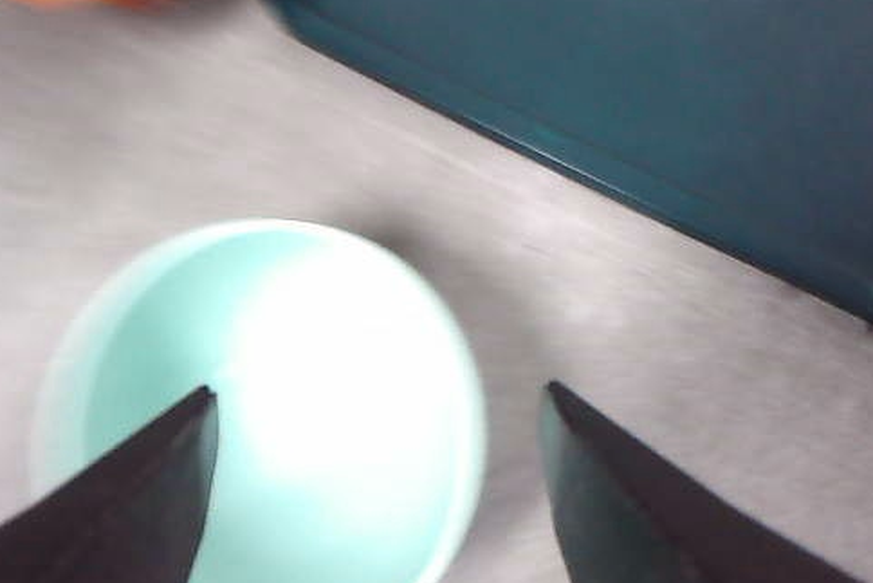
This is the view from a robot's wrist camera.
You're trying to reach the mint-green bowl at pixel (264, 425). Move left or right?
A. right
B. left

B

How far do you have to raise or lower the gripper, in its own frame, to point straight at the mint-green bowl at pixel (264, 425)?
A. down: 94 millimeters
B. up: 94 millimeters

A

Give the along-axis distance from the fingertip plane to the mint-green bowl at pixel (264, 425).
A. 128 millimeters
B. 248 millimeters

A

